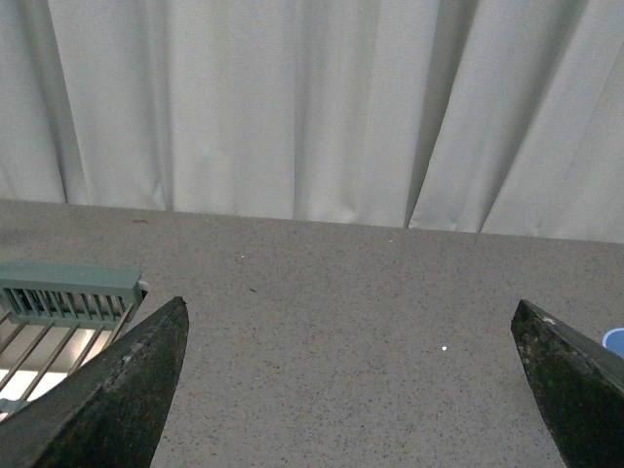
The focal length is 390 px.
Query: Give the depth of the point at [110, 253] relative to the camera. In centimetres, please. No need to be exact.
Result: 56 cm
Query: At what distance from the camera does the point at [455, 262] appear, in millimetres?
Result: 589 mm
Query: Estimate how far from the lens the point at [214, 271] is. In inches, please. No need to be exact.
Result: 21 in
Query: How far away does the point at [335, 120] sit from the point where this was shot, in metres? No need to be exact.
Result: 0.57 m
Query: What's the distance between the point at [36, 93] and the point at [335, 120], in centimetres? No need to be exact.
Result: 45 cm
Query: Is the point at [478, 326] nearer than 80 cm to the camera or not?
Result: yes
